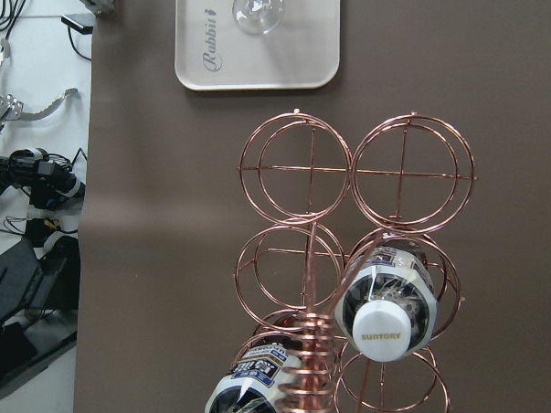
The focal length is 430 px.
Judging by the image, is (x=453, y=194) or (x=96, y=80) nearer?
(x=453, y=194)

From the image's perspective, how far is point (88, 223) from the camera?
1.995ft

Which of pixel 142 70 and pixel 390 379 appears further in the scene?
pixel 142 70

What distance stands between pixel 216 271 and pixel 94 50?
0.358 m

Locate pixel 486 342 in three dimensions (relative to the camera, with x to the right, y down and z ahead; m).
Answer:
(0.260, 0.167, 0.524)

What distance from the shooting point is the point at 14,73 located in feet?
2.430

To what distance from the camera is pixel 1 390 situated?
592 millimetres

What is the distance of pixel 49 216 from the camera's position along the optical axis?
28.02 inches

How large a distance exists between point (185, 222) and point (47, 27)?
0.452 metres

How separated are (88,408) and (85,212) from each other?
0.288 meters

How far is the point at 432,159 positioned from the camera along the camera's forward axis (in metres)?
0.534

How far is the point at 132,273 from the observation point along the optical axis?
1.969 ft

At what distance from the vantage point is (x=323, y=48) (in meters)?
0.554

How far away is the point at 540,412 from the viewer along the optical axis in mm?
514

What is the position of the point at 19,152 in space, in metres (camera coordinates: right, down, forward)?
(-0.383, -0.081, 0.631)

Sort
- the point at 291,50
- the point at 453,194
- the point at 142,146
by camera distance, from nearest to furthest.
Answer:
the point at 453,194, the point at 291,50, the point at 142,146

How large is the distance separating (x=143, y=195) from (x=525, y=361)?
21.13 inches

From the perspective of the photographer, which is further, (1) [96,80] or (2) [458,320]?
(1) [96,80]

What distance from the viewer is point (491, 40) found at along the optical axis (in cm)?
52.2

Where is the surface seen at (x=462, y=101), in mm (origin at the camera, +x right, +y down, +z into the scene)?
(230, -129, 528)

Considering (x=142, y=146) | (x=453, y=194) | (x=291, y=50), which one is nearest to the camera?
(x=453, y=194)

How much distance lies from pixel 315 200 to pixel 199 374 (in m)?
0.289

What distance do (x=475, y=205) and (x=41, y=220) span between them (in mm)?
658
